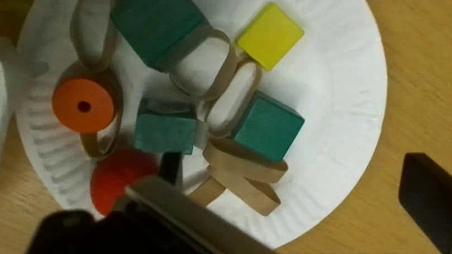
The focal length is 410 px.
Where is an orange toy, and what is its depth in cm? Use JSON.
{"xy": [82, 100], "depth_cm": 23.2}
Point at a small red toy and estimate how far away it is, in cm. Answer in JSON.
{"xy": [129, 164], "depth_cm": 23.6}
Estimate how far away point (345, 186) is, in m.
0.274
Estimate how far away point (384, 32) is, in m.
0.260
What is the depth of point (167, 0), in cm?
21.6
